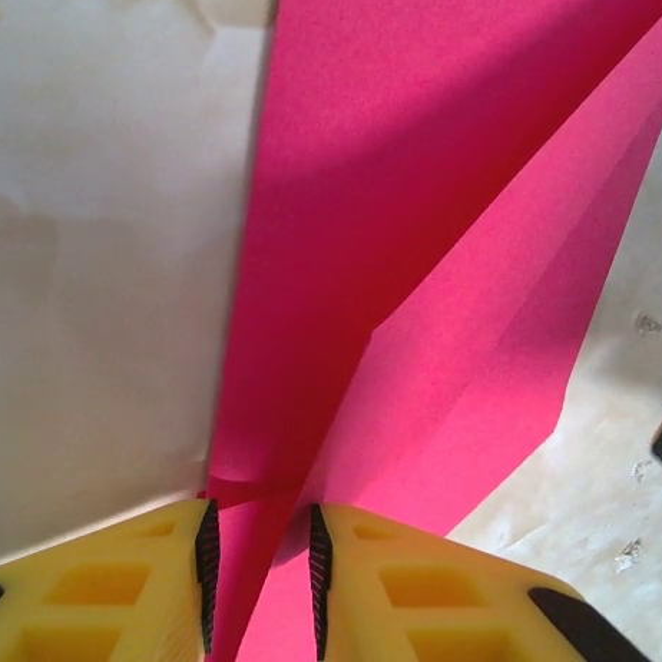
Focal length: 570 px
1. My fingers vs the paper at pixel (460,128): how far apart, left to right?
Right 3.3 centimetres.
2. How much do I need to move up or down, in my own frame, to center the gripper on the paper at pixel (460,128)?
Up 6.0 centimetres.
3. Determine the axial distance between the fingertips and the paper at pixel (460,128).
Roughly 3.1 centimetres.
